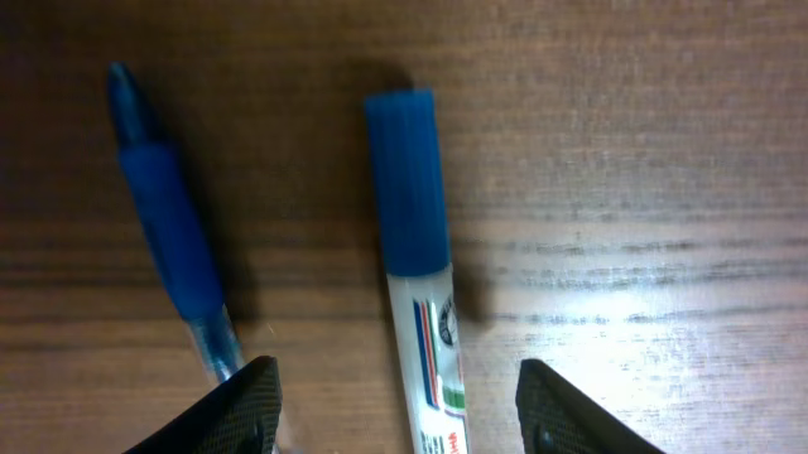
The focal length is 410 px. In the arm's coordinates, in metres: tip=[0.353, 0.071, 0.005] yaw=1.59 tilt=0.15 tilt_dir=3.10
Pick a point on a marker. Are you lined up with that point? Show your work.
Marker: pixel (399, 111)
Going straight down, the gripper lands at: (399, 369)
Gap right in the picture ≈ -0.001 m
Gap up in the picture ≈ 0.059 m
Picture right, in the arm's axes = (cos(yaw), sin(yaw)) = (cos(1.59), sin(1.59)) = (-0.019, 1.000)
Picture up, in the arm's axes = (-sin(yaw), cos(yaw)) = (-1.000, -0.019)
Move = gap right × picture right + gap up × picture up = -0.001 × (-0.019, 1.000) + 0.059 × (-1.000, -0.019) = (-0.059, -0.002) m
New position = tip + move = (0.353, 0.071) + (-0.059, -0.002) = (0.294, 0.069) m
Length of the move = √((-0.059)² + (-0.002)²) = 0.059 m
Lined up (within 0.02 m)? 0.059 ≥ 0.02, so no
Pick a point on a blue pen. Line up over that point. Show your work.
Blue pen: pixel (147, 153)
Going straight down, the gripper lands at: (399, 369)
Gap right in the picture ≈ -0.054 m
Gap up in the picture ≈ 0.050 m
Picture right, in the arm's axes = (cos(yaw), sin(yaw)) = (cos(1.59), sin(1.59)) = (-0.019, 1.000)
Picture up, in the arm's axes = (-sin(yaw), cos(yaw)) = (-1.000, -0.019)
Move = gap right × picture right + gap up × picture up = -0.054 × (-0.019, 1.000) + 0.050 × (-1.000, -0.019) = (-0.049, -0.055) m
New position = tip + move = (0.353, 0.071) + (-0.049, -0.055) = (0.304, 0.016) m
Length of the move = √((-0.049)² + (-0.055)²) = 0.074 m
Lined up before the move (within 0.02 m)? 0.074 ≥ 0.02, so no
